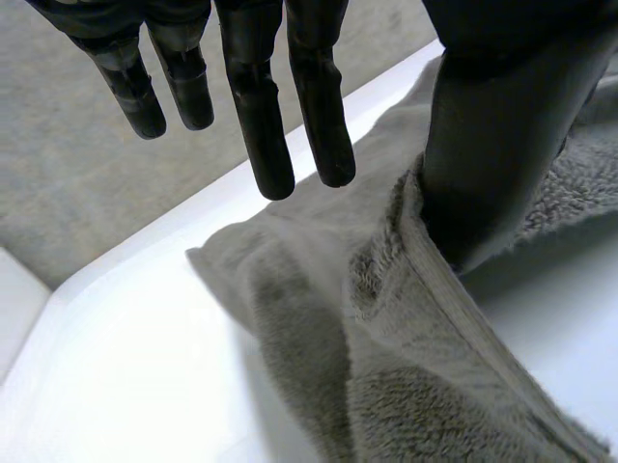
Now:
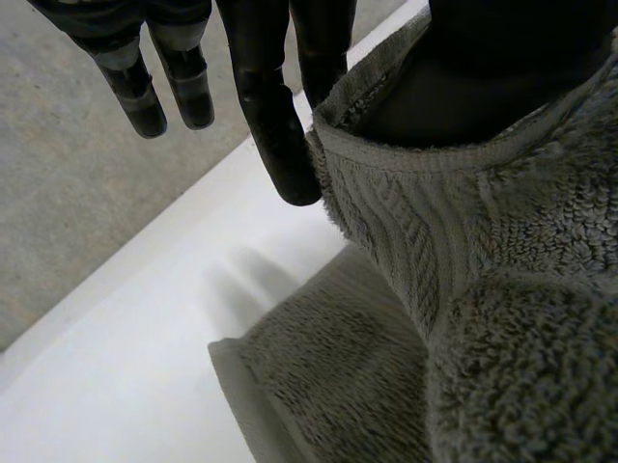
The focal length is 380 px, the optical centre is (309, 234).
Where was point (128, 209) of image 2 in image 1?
[174, 185]
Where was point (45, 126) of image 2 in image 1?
[123, 115]
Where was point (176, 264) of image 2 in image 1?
[198, 233]
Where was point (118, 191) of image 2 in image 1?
[168, 170]
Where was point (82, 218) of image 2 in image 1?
[139, 187]
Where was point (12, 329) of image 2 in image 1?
[79, 261]
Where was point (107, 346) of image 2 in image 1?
[142, 281]
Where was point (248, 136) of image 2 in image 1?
hidden
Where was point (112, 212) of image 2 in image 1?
[161, 185]
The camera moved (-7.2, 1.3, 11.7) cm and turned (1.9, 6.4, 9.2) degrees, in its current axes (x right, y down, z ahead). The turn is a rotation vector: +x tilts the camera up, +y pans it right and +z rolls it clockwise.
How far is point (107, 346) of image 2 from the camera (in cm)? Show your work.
Match in image 1: (142, 281)
Lens distortion: small
Without the rotation = (142, 281) rotated by (-1.9, -6.4, -9.2) degrees = (99, 328)
Parallax in y = 328 − 346 = -18 px
Pixels from centre = 328 − 234 = 94 px
Depth = (focal length × move down − pixels from centre × move ahead) ÷ parallax = (380 × 1.3 − 94 × 11.7) ÷ (-18) = (494 − 1099.8) ÷ (-18) = -605.8 ÷ (-18) = 33.7 cm
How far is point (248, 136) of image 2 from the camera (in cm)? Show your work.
Match in image 1: hidden, so can't triangulate
Estimated depth ≈ 56.7 cm
